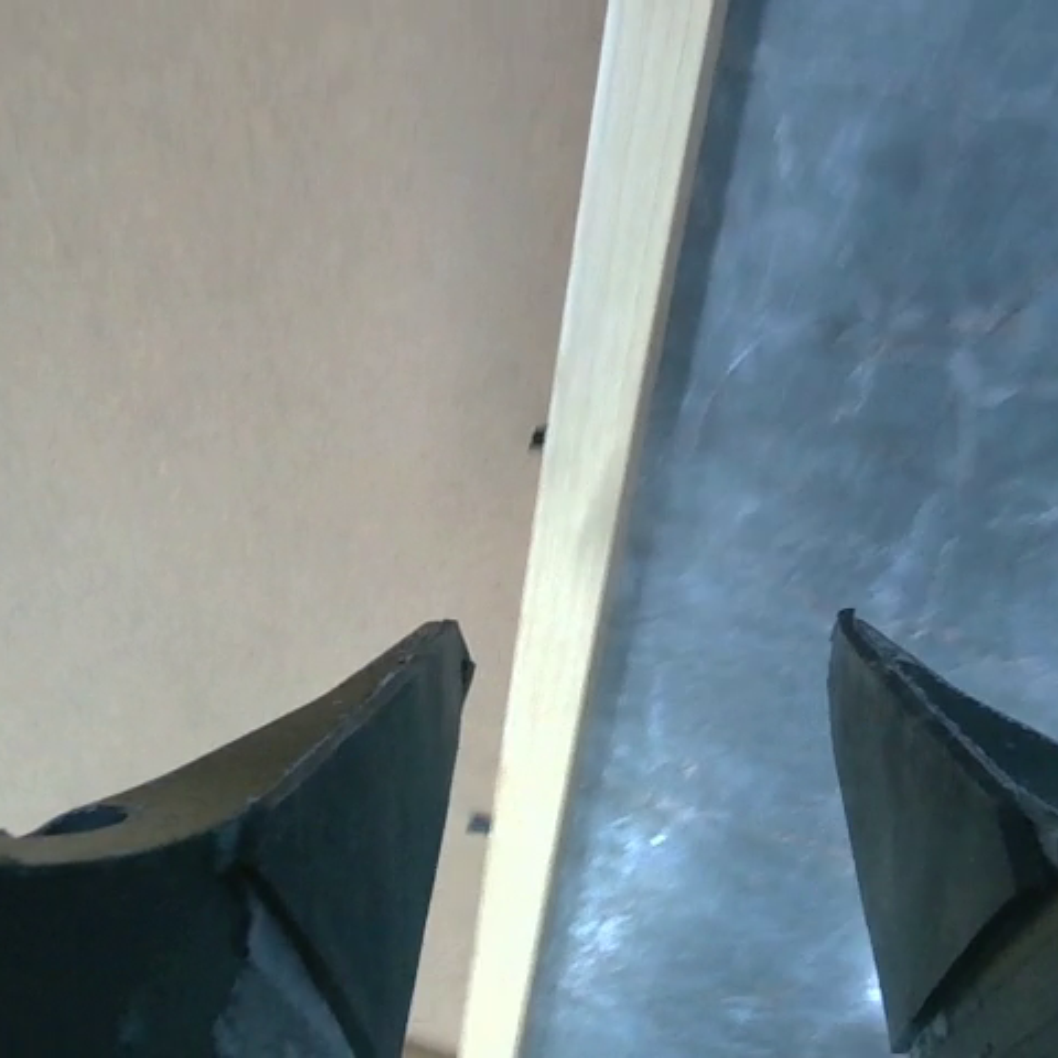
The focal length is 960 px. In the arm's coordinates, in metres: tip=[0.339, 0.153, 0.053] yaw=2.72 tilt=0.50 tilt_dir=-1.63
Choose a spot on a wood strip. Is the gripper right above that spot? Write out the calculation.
Wood strip: pixel (629, 307)
Spot straight below the gripper: (689, 523)
Offset right in the image ≈ -0.009 m
Offset up in the image ≈ 0.044 m
Image right, in the arm's axes = (cos(yaw), sin(yaw)) = (cos(2.72), sin(2.72)) = (-0.912, 0.409)
Image up, in the arm's axes = (-sin(yaw), cos(yaw)) = (-0.409, -0.912)
Move = offset right × image right + offset up × image up = -0.009 × (-0.912, 0.409) + 0.044 × (-0.409, -0.912) = (-0.010, -0.044) m
New position = tip + move = (0.339, 0.153) + (-0.010, -0.044) = (0.329, 0.109) m
Length of the move = √((-0.010)² + (-0.044)²) = 0.045 m
Lined up (within 0.02 m)? 0.045 ≥ 0.02, so no
